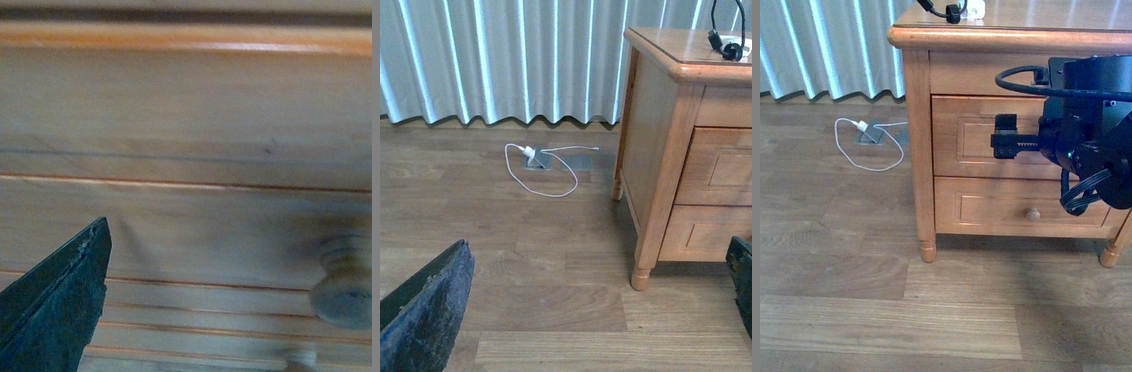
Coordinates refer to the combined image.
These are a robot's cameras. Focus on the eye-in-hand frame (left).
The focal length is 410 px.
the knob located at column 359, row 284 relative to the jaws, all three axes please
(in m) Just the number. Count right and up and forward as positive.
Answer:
[0.022, -0.012, -0.008]
